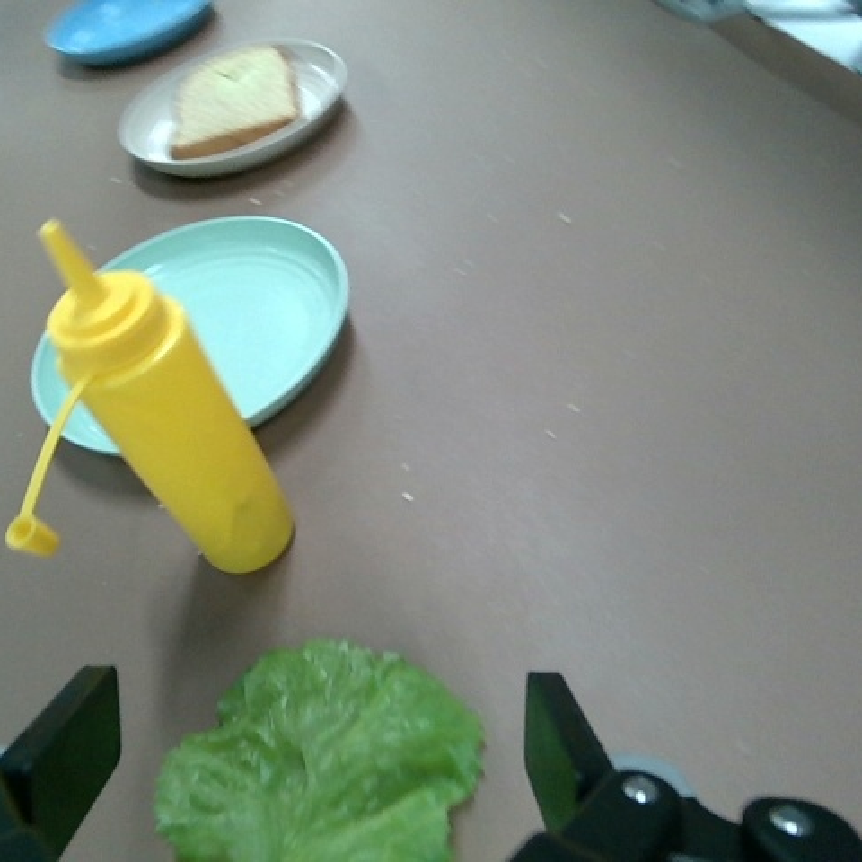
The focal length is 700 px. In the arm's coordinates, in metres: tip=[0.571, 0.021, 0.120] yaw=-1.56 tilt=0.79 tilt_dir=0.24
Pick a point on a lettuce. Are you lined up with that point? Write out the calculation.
Lettuce: pixel (340, 755)
Going straight down, the gripper lands at: (410, 778)
Gap right in the image ≈ -0.026 m
Gap up in the image ≈ 0.009 m
Image right, in the arm's axes = (cos(yaw), sin(yaw)) = (cos(-1.56), sin(-1.56)) = (0.011, -1.000)
Image up, in the arm's axes = (-sin(yaw), cos(yaw)) = (1.000, 0.011)
Move = gap right * image right + gap up * image up = -0.026 * (0.011, -1.000) + 0.009 * (1.000, 0.011) = (0.009, 0.026) m
Goal = tip + move = (0.571, 0.021) + (0.009, 0.026) = (0.580, 0.047) m
Length of the move = sqrt(0.009^2 + 0.026^2) = 0.028 m
Lined up (within 0.02 m)? 0.028 >= 0.02, so no
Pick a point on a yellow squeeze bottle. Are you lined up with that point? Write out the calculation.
Yellow squeeze bottle: pixel (131, 358)
Going straight down, the gripper lands at: (410, 778)
Gap right in the image ≈ -0.065 m
Gap up in the image ≈ 0.106 m
Image right, in the arm's axes = (cos(yaw), sin(yaw)) = (cos(-1.56), sin(-1.56)) = (0.011, -1.000)
Image up, in the arm's axes = (-sin(yaw), cos(yaw)) = (1.000, 0.011)
Move = gap right * image right + gap up * image up = -0.065 * (0.011, -1.000) + 0.106 * (1.000, 0.011) = (0.105, 0.066) m
Goal = tip + move = (0.571, 0.021) + (0.105, 0.066) = (0.676, 0.087) m
Length of the move = sqrt(0.105^2 + 0.066^2) = 0.124 m
Lined up (within 0.02 m)? 0.124 >= 0.02, so no
